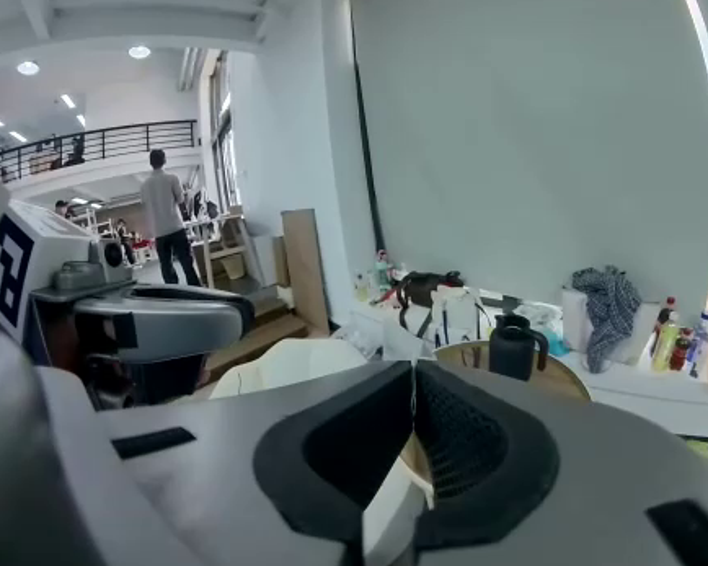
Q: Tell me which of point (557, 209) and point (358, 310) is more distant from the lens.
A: Probably point (358, 310).
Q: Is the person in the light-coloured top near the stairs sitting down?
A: No, that person is standing.
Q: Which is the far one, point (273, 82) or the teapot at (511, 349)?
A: The more distant is point (273, 82).
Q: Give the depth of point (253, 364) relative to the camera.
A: Maybe 109 cm.
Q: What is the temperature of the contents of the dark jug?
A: The photo cannot show that.
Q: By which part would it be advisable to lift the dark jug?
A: By its side handle.
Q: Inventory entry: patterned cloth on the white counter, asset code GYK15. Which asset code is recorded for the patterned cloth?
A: The recorded asset code for the patterned cloth is GYK15.
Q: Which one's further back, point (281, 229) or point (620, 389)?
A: It's point (281, 229).
